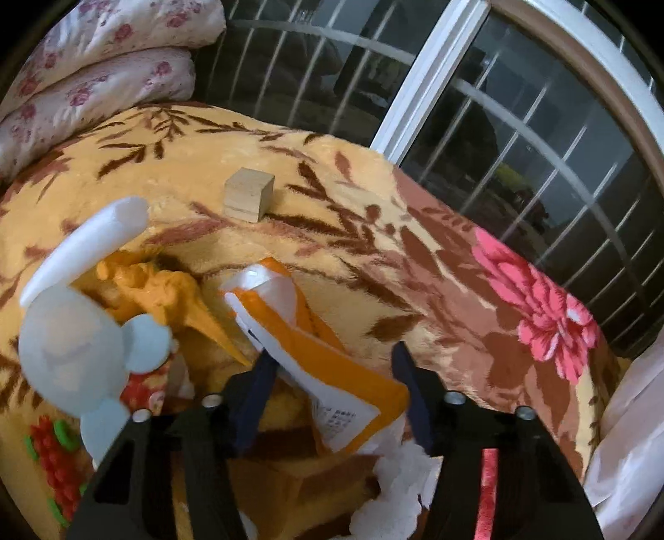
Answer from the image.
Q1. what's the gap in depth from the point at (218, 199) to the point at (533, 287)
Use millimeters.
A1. ~118 mm.

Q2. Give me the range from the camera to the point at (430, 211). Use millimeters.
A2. ~352 mm.

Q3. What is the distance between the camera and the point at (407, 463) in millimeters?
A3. ~109 mm.

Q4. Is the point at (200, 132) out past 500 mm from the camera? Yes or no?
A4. No.

